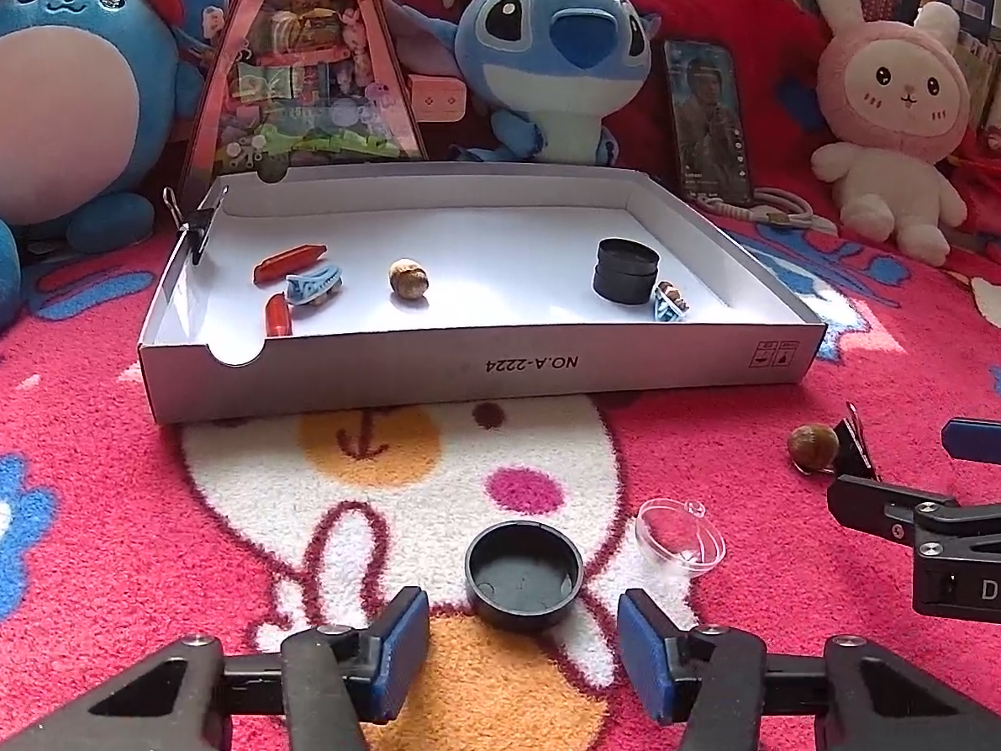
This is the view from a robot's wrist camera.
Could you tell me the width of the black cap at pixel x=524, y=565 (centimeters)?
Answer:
3.4
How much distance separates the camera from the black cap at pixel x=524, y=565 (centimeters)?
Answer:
18.4
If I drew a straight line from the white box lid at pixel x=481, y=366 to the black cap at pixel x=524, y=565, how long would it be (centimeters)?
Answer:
8.4
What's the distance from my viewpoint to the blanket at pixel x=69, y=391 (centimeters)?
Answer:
21.5
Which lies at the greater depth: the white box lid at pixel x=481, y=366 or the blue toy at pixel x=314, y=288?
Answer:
blue toy
